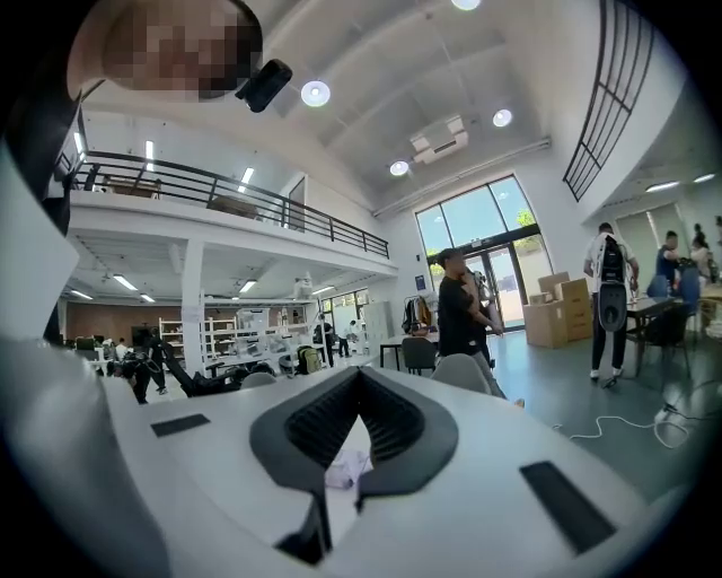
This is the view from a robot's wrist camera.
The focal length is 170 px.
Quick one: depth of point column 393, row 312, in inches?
~232.2 inches

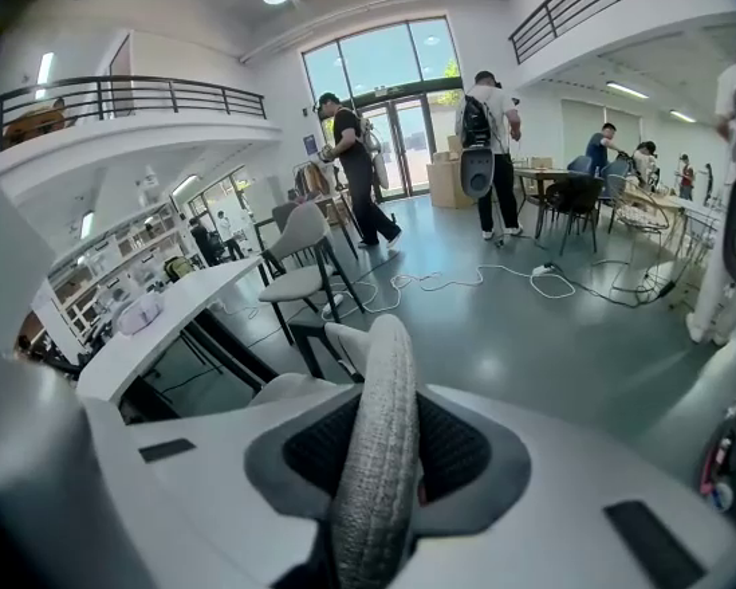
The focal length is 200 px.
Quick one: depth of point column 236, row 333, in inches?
~69.4 inches

